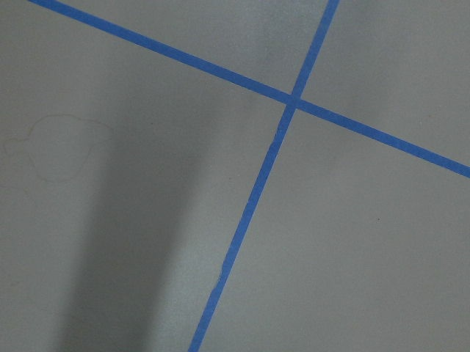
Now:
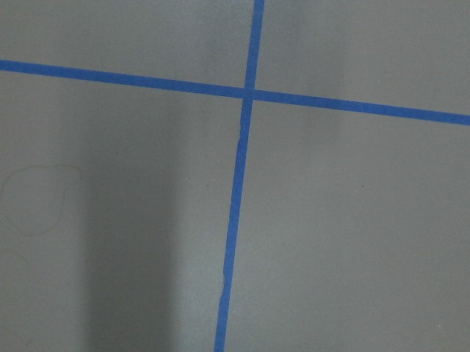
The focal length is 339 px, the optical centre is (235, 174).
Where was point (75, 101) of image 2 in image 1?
[125, 63]
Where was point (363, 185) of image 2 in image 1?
[378, 219]
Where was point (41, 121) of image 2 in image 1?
[87, 74]
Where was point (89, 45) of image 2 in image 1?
[154, 13]
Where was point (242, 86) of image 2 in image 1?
[289, 92]
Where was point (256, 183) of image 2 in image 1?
[277, 189]
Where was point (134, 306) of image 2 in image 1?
[128, 275]
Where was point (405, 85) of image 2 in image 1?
[444, 133]
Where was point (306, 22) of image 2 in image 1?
[367, 47]
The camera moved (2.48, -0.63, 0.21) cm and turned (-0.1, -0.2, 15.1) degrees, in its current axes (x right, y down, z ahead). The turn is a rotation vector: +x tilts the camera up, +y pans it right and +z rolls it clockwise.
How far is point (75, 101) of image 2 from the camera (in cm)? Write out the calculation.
Same point in image 1: (125, 63)
Lens distortion: small
Corrected for the turn = (125, 63) rotated by (0.1, 0.2, -15.1) degrees = (101, 95)
Disparity in x = 101 - 75 = 26 px
Pixels from centre = 101 - 235 = -134 px
Depth = (focal length * move right - pixels from centre * move ahead) / disparity = (339 * 2.48 - (-134) * 0.21) / 26 = (840.72 - (-28.14)) / 26 = 868.86 / 26 = 33.4 cm
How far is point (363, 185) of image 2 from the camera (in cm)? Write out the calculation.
Same point in image 1: (378, 219)
Lens distortion: small
Corrected for the turn = (378, 219) rotated by (0.1, 0.2, -15.1) degrees = (386, 179)
Disparity in x = 386 - 363 = 23 px
Pixels from centre = 386 - 235 = 151 px
Depth = (focal length * move right - pixels from centre * move ahead) / disparity = (339 * 2.48 - 151 * 0.21) / 23 = (840.72 - 31.71) / 23 = 809.01 / 23 = 35.2 cm
